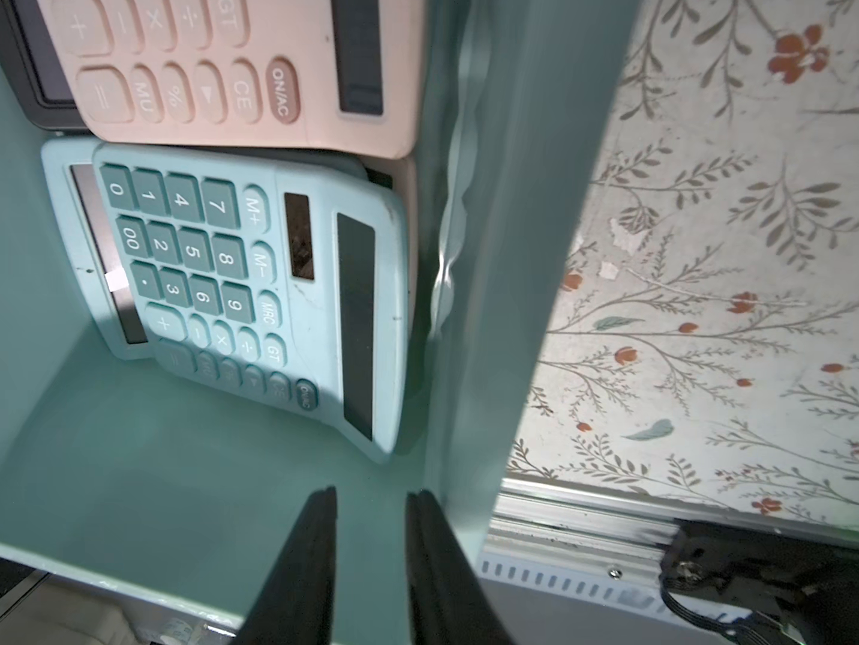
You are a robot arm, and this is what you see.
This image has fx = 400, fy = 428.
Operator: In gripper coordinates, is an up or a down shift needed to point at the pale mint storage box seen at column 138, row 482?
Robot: down
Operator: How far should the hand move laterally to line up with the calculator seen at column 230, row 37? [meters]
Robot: 0.047 m to the left
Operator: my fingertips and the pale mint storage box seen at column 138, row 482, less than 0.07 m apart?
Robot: no
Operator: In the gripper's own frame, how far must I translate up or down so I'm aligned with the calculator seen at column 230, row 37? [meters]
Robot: 0.095 m up
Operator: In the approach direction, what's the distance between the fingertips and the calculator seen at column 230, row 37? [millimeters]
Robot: roughly 83 mm
